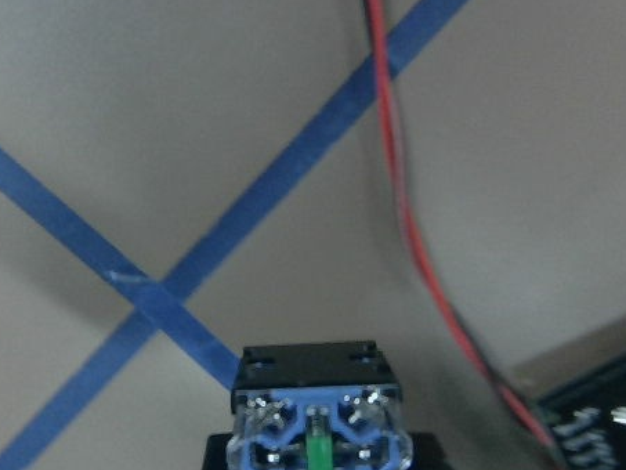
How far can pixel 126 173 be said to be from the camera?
0.609 feet

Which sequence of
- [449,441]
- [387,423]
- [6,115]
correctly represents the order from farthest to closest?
1. [449,441]
2. [6,115]
3. [387,423]

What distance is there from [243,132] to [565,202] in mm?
98

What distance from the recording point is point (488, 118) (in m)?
0.19

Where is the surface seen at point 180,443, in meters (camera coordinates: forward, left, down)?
(0.201, 0.042, 0.066)

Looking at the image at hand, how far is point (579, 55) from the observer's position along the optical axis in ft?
0.62

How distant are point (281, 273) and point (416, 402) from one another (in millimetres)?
60

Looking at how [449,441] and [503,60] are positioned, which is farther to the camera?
[449,441]

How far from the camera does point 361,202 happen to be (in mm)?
191

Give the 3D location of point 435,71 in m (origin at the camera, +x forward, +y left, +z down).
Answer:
(0.186, -0.035, -0.047)

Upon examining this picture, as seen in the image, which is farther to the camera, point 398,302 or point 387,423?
point 398,302

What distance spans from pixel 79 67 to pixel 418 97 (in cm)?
9.8

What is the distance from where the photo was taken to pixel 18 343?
19.3 cm

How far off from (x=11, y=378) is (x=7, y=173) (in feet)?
0.21

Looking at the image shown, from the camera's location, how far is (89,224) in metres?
0.19

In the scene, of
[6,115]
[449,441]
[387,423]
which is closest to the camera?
[387,423]

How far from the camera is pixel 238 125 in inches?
7.29

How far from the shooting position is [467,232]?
19.6 centimetres

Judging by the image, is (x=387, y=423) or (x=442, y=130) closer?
(x=387, y=423)

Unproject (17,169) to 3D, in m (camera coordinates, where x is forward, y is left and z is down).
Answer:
(0.184, 0.087, -0.019)

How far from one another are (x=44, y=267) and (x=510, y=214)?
141mm

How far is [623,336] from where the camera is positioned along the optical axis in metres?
0.20
